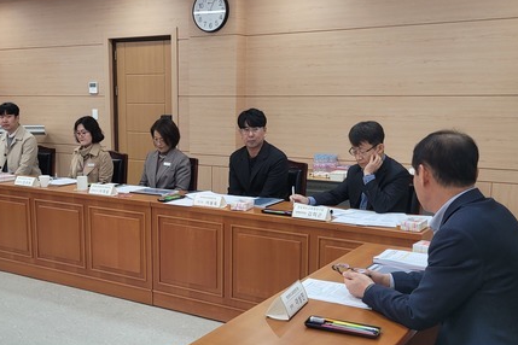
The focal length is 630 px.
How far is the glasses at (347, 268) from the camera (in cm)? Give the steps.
Edges: (331, 267), (371, 273)
Real size ≈ 14.4 cm
Size in pixels = √((371 − 331)² + (273 − 267)²) = 40 px
Distance from the camera = focal length × real size ÷ size in pixels = 630 × 14.4 ÷ 40 = 226.8 cm
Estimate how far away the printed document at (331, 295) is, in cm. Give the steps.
Edges: (306, 296), (368, 307)
Real size ≈ 22.7 cm
Size in pixels = √((368 − 306)² + (307 − 296)²) = 63 px
Distance from the camera = focal length × real size ÷ size in pixels = 630 × 22.7 ÷ 63 = 227.0 cm
